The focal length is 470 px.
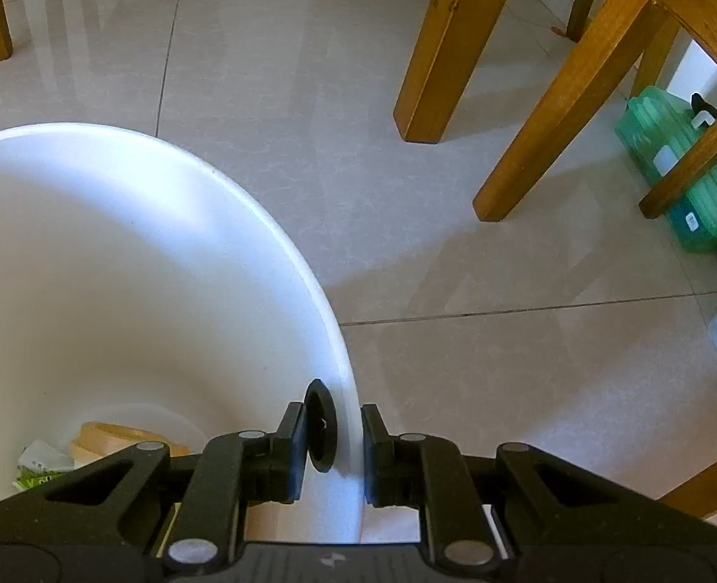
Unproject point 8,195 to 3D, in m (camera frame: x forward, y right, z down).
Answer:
(0.139, -0.135, -0.038)

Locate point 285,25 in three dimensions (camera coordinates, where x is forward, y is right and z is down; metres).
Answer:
(0.689, -0.121, -0.453)

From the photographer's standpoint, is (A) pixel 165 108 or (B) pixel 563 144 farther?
(A) pixel 165 108

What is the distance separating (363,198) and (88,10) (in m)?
0.639

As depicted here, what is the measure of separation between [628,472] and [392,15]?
862mm

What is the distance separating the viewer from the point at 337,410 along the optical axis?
0.116 m

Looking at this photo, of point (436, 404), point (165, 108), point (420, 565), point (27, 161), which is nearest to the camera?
point (420, 565)

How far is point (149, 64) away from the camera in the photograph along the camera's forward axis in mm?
565

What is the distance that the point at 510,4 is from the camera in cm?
100.2

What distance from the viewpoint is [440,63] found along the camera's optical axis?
0.486 m

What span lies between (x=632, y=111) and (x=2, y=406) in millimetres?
975

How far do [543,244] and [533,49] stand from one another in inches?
23.59

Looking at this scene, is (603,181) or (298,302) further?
(603,181)

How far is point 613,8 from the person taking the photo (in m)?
0.298

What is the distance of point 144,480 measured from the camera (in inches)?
2.64

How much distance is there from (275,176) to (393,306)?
19.9 cm

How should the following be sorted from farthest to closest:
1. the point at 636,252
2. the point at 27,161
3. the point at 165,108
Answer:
the point at 636,252
the point at 165,108
the point at 27,161

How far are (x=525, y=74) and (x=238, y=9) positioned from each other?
0.553 m

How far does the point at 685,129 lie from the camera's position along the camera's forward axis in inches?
25.16

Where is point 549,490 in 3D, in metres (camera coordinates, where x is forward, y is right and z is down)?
(0.071, 0.034, 0.035)

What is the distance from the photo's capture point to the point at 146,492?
66 millimetres

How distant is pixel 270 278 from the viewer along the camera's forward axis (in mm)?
144

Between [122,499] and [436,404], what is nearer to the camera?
[122,499]
